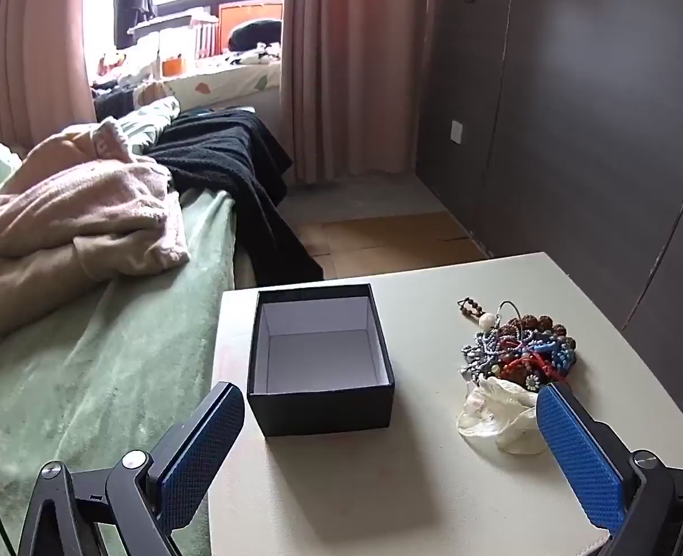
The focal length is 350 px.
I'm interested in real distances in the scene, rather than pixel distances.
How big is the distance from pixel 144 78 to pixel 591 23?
2.203 metres

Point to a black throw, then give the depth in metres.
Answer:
[227,160], 0.727 metres

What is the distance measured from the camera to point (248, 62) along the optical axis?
4.624 ft

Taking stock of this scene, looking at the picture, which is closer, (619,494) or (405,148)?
(619,494)

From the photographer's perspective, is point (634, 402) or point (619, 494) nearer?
point (619, 494)

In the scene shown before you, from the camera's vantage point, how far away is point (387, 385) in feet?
0.746

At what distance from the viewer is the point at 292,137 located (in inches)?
59.71

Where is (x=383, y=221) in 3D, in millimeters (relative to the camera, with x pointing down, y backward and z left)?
(-237, -1444, -174)

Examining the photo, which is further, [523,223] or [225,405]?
[523,223]

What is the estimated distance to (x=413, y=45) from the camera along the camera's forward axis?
52.54 inches

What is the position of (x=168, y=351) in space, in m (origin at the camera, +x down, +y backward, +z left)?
(0.075, -0.334, 0.185)

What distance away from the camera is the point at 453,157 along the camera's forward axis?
53.91 inches

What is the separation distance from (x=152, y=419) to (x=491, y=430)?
293 mm

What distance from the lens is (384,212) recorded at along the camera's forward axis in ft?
4.933

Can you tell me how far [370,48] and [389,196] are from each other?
72.7 centimetres

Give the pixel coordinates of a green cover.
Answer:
(74, 370)

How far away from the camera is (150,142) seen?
0.934m

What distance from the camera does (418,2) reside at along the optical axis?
47.30 inches

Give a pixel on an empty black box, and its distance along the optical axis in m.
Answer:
[321, 359], 0.319 m
